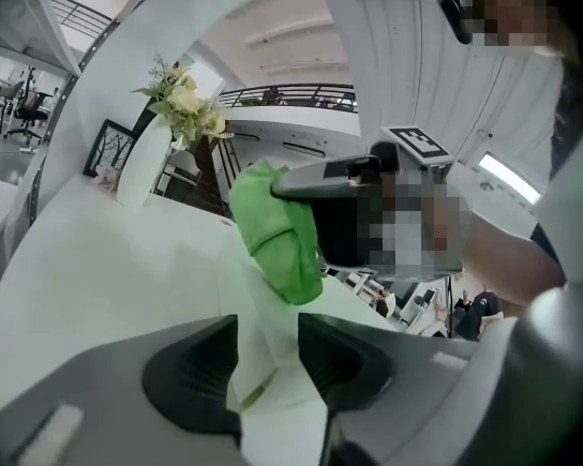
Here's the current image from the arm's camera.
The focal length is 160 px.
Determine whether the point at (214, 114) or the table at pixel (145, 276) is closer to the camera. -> The table at pixel (145, 276).
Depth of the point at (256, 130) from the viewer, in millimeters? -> 4166 mm.
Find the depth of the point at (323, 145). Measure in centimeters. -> 356.1 cm.
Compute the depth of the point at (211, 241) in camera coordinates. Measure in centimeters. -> 34.9 cm.
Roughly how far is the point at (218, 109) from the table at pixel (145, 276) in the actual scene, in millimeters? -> 372 mm.
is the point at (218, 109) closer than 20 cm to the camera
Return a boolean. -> False
